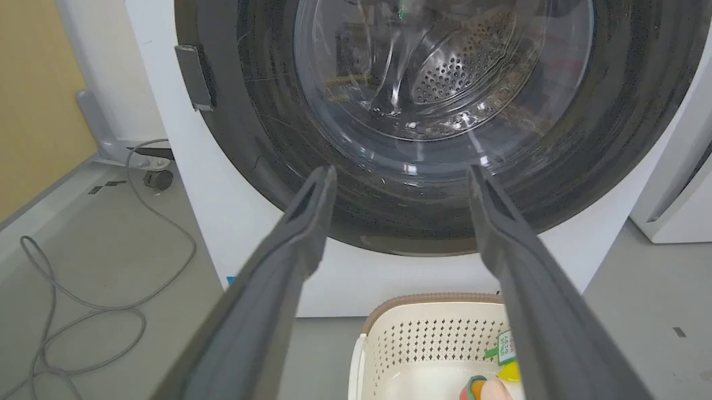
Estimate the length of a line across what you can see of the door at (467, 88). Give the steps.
Physical size ≈ 48.5 cm
Edge pixels: (186, 88), (687, 88)
Size in the image = 687 - 186 = 501 px
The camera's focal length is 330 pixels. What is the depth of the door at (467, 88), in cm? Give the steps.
Depth = focal length · physical size / size in the image = 330 · 48.5 / 501 = 31.9 cm
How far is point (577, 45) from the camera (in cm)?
35.7
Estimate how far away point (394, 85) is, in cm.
41.1
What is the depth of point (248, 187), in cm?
41.7
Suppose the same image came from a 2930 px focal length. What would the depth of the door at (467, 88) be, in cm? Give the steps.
Depth = focal length · physical size / size in the image = 2930 · 48.5 / 501 = 283.6 cm
